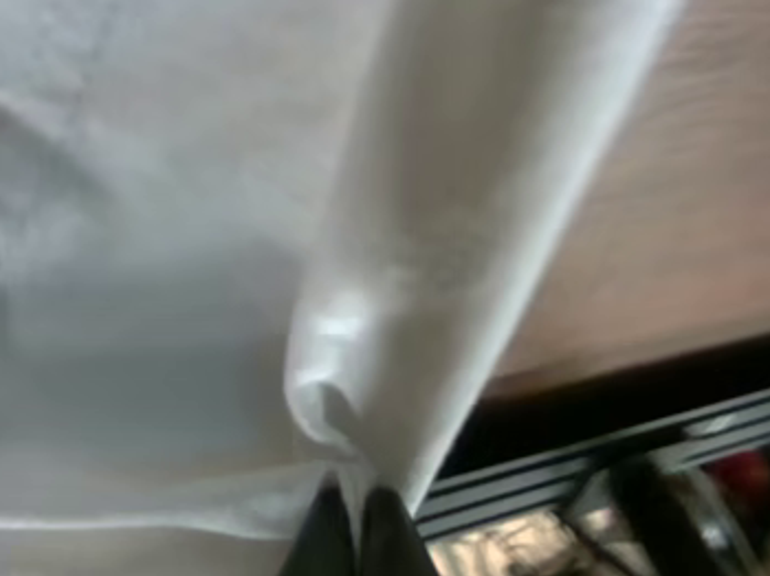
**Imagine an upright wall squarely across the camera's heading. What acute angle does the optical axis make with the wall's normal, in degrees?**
38 degrees.

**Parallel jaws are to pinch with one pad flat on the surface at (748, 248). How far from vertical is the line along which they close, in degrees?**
0 degrees.

